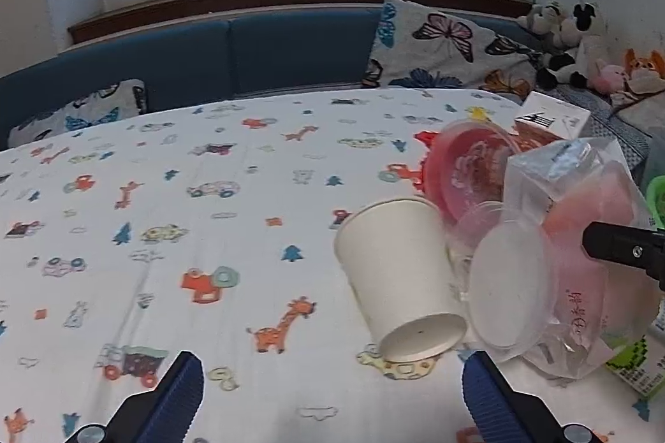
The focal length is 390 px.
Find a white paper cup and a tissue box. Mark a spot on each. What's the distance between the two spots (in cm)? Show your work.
White paper cup: at (392, 249), depth: about 22.6 cm
Tissue box: at (548, 120), depth: about 29.6 cm
Gap in the image plane: about 19.6 cm
Depth gap = 29.6 - 22.6 = 7.0 cm
Straight-line distance = sqrt(gap in the image plane^2 + depth gap^2) = sqrt(19.6^2 + 7.0^2) = 20.8 cm
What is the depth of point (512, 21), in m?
1.225
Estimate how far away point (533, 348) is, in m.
0.206
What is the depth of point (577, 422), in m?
0.188
